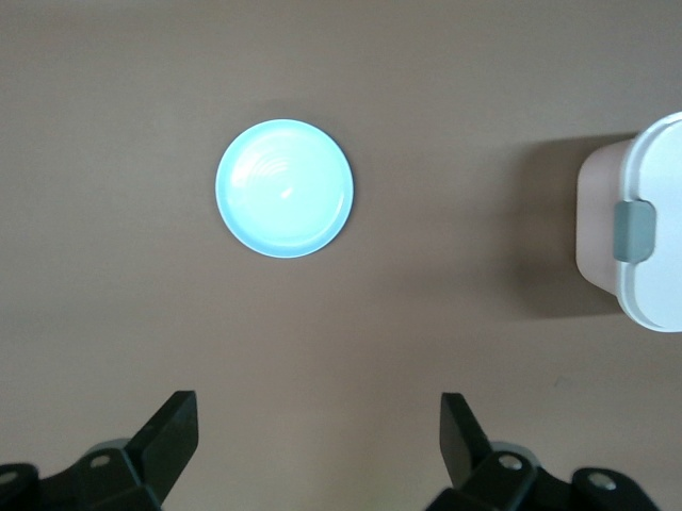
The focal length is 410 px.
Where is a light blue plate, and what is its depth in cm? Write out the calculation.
Location: (282, 180)
Opposite edges: (284, 119), (284, 257)
Size in pixels = 257 - 119 = 138 px
True size: about 18.5 cm
Depth = focal length * true size / size in pixels = 410 * 18.5 / 138 = 55.0 cm
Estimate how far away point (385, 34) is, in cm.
54.1
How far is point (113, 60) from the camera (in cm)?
54.5
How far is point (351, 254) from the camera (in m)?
0.594
